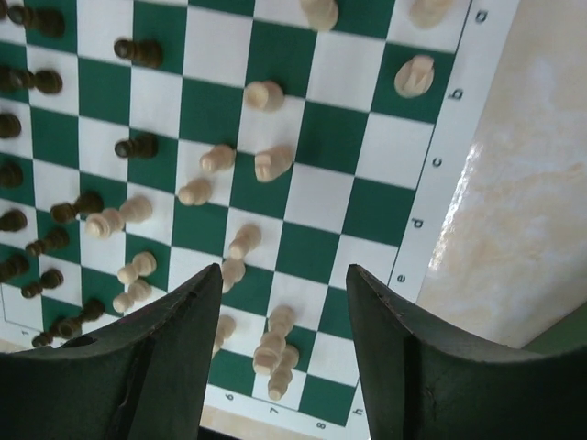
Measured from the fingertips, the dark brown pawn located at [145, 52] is 14.9 centimetres away.
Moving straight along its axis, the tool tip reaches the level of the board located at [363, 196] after 6.9 centimetres.
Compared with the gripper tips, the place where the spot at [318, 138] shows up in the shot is higher.
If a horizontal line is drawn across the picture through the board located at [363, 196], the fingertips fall below it.
